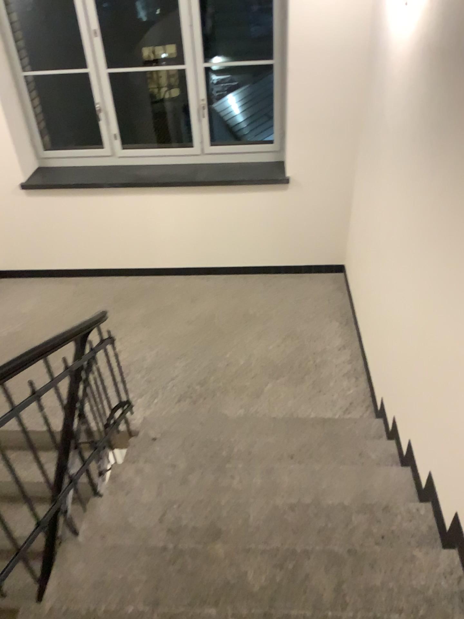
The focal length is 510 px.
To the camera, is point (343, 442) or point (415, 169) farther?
point (343, 442)

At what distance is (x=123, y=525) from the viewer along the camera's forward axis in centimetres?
224

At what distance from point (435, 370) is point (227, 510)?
44.6 inches

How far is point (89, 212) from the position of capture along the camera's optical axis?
473cm

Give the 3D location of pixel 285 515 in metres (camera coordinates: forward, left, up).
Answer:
(2.27, -0.24, -0.95)

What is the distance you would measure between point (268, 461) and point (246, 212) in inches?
100

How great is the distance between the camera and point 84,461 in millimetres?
2621

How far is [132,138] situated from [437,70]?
10.2ft

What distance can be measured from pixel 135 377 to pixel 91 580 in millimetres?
2049

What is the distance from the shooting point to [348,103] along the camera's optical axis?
3.99 meters

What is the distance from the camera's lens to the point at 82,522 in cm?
225

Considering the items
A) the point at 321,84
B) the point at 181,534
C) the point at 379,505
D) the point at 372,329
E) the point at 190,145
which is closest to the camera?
the point at 181,534

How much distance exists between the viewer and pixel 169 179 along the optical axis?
4.55 meters

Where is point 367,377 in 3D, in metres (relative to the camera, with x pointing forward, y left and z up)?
(3.62, -0.97, -0.53)

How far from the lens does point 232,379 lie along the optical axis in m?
3.80

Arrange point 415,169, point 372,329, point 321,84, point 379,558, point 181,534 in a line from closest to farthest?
point 379,558 < point 181,534 < point 415,169 < point 372,329 < point 321,84

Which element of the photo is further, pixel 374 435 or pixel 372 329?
pixel 372 329

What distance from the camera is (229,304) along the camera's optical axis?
15.0ft

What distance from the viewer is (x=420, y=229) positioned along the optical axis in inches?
96.1

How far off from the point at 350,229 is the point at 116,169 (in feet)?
7.13

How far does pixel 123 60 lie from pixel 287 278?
237 cm

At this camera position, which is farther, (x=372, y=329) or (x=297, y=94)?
(x=297, y=94)

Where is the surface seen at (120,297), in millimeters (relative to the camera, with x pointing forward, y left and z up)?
(4730, 1023, 50)
